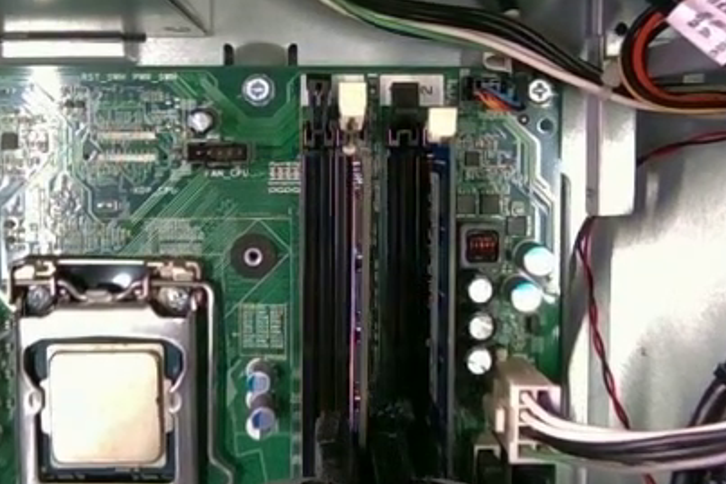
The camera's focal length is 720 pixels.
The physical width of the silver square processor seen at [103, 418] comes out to 3.1 cm.
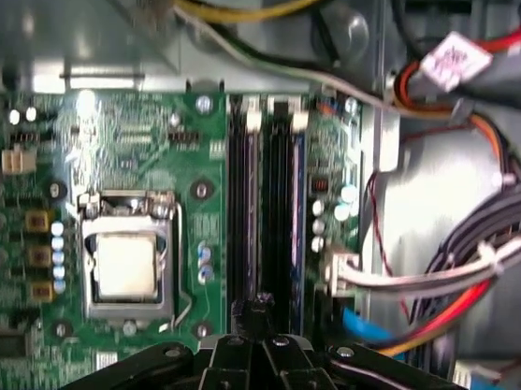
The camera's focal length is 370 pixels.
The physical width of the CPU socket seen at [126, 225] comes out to 4.6 cm.
